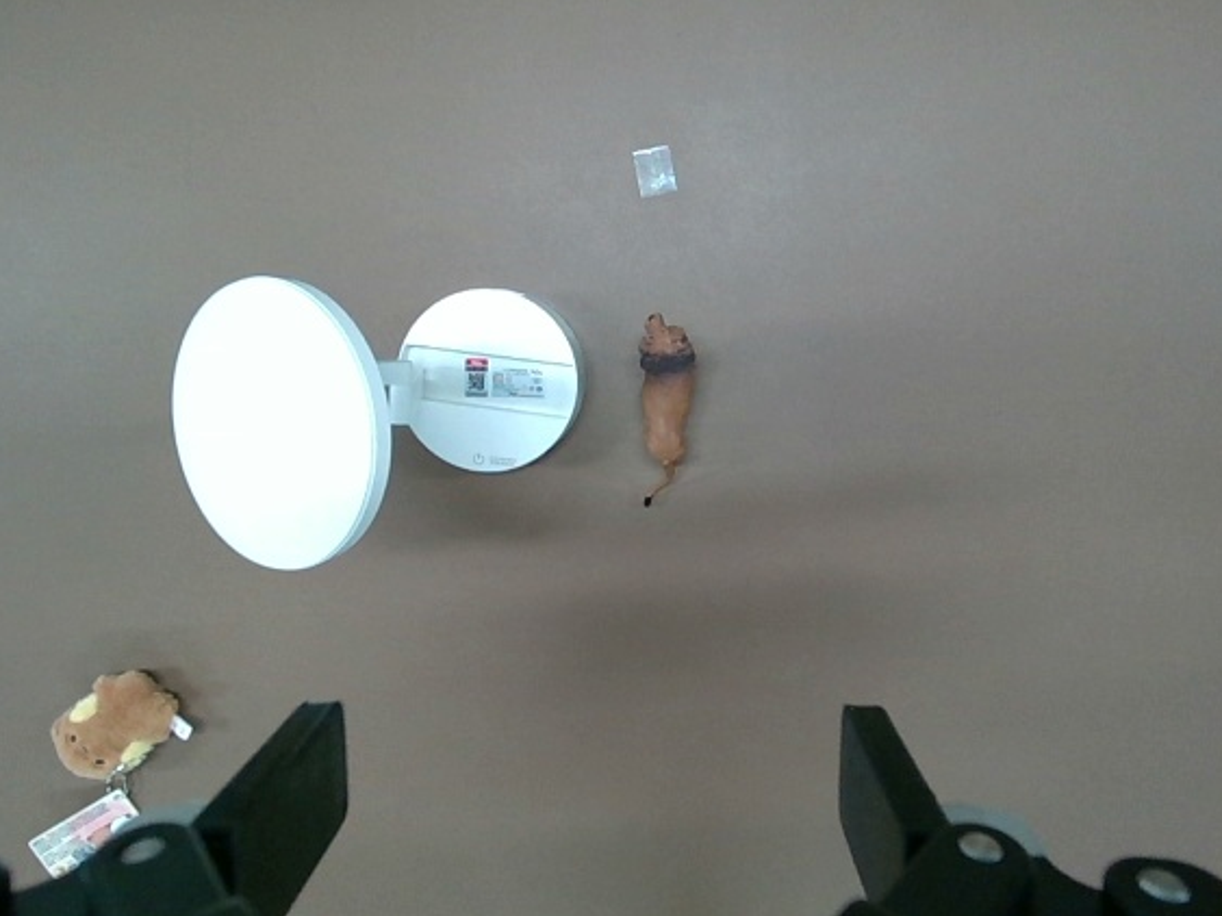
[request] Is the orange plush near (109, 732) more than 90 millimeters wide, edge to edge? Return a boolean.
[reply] false
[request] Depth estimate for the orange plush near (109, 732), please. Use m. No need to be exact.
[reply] It's 0.57 meters away.
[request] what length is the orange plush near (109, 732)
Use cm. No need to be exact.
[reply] Best guess, 8 centimeters.
